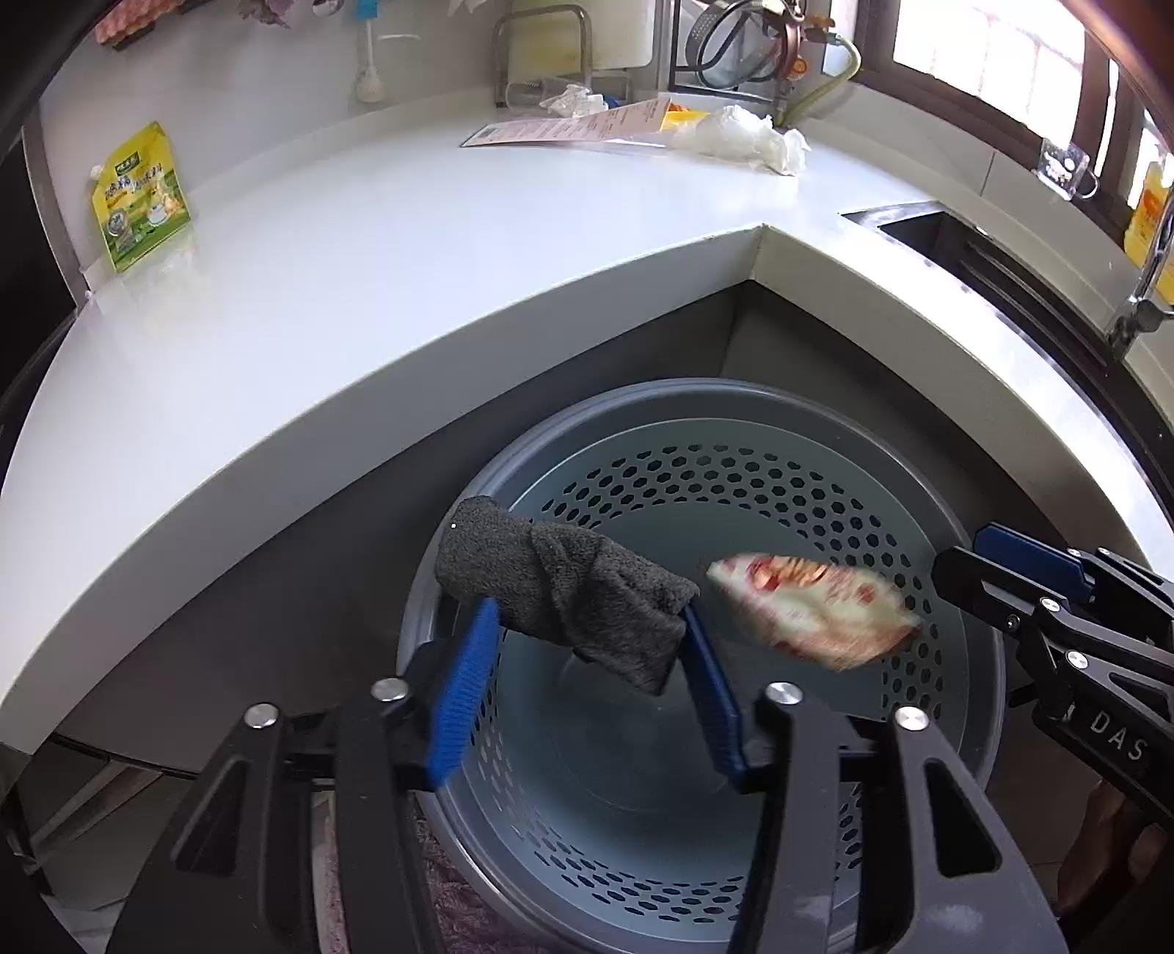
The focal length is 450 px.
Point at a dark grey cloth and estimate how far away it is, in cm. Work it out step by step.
Location: (564, 584)
Endpoints: (540, 639), (590, 530)
Size in pixels = √((590 - 540)² + (639 - 530)²) = 120 px
Actual size ≈ 3.3 cm
Distance from the camera = focal length × actual size / size in pixels = 450 × 3.3 / 120 = 12.4 cm
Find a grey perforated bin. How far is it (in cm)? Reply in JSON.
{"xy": [569, 833], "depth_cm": 17.4}
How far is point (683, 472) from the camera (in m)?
0.256
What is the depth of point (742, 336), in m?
0.280
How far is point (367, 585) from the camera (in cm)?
18.3
